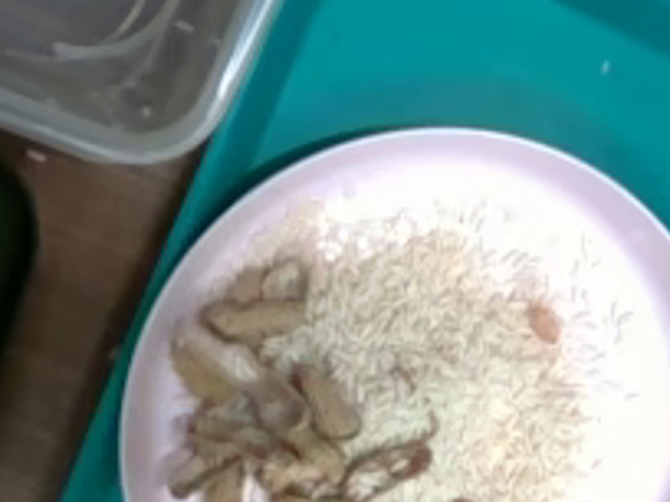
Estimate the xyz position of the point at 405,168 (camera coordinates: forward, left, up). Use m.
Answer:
(0.319, -0.020, 0.024)

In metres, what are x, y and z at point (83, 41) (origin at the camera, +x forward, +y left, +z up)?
(0.310, 0.073, 0.060)

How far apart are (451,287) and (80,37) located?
131 millimetres

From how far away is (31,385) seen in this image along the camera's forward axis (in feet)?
1.052

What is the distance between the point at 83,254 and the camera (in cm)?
31.9

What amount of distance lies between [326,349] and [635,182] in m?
0.112

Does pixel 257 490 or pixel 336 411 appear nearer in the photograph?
pixel 336 411

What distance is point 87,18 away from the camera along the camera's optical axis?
31.0cm

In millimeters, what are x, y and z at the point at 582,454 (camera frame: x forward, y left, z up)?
(338, -78, -65)

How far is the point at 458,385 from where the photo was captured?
0.319 metres

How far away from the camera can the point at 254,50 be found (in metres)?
0.283

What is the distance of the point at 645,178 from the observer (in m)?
0.339

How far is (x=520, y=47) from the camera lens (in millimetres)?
329

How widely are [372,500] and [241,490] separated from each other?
41 mm

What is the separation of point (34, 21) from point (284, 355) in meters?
0.120

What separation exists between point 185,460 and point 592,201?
14.4 cm

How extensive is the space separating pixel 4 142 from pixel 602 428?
0.671 feet

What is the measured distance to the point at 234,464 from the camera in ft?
1.034

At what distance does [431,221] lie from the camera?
32.4 cm
